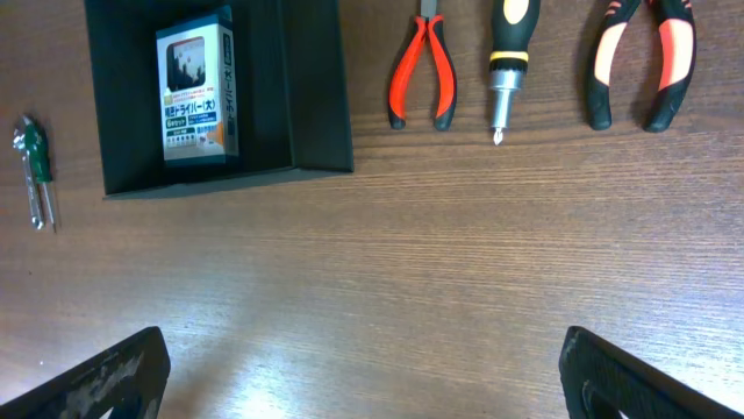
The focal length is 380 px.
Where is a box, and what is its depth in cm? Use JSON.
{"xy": [287, 56], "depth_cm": 24.6}
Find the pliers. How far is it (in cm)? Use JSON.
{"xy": [600, 115], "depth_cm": 23.5}
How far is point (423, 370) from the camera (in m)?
0.300
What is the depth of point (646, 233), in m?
0.239
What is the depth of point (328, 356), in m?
0.333
